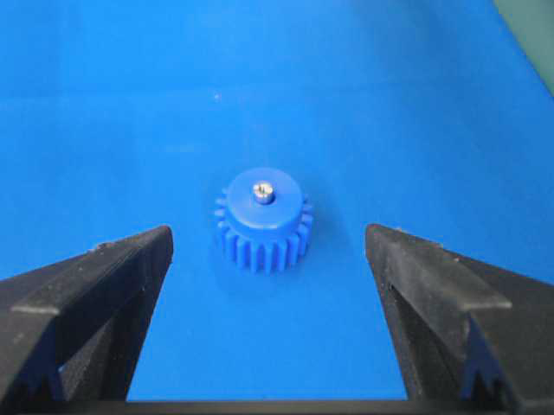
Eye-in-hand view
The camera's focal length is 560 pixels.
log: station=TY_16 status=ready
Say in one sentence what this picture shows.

A blue toothed gear with a metal pin in its middle sits on a blue surface, with two dark gripper fingers reaching in from the bottom corners.

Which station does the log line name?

TY_16

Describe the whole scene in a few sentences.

The view looks down at a bright blue surface with a blue gear-shaped part near the middle. Two black, ridged gripper fingers come in from the lower left and lower right. A strip of green shows in the top right corner.

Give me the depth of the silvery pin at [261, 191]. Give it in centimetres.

35.4 centimeters

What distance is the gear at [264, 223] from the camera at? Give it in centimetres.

34.2 centimeters

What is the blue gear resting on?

A blue surface

